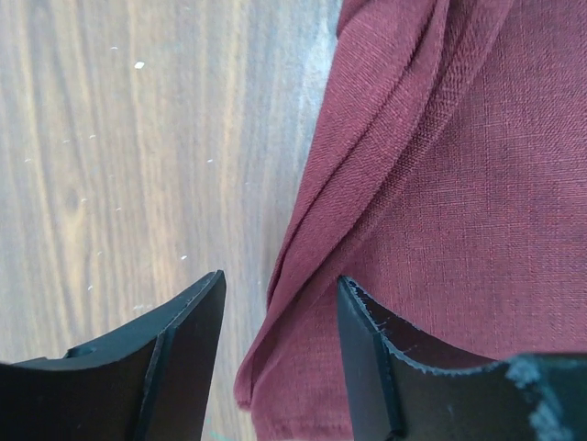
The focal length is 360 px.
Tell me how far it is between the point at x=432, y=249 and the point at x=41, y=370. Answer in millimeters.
152 millimeters.
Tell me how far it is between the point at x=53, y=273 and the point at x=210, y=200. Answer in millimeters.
133 millimeters.
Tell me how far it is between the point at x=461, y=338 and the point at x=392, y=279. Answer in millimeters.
41 millimeters.
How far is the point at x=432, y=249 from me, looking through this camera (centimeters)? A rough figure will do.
16 centimeters.
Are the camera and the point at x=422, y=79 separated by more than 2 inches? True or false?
True.
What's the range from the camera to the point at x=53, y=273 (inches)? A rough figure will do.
9 inches.
